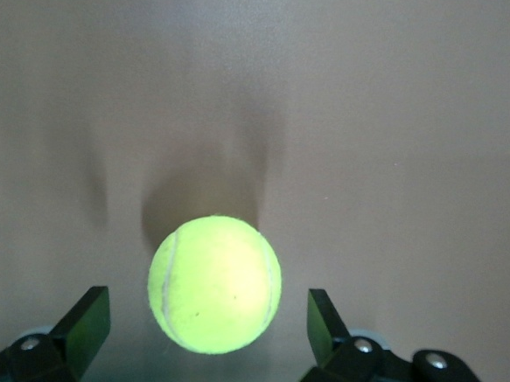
**Question:** To aim the TCP right at the tennis ball, is that up or down in the image? Answer in a sentence.
**Answer:** To point straight at the tennis ball, the robot's hand shifts in its camera picture up.

**Question:** How far should the hand move laterally to line up with the tennis ball? Answer in a sentence.
**Answer:** The lateral shift required before the jaws line up with the tennis ball is 0.1 in to the right.

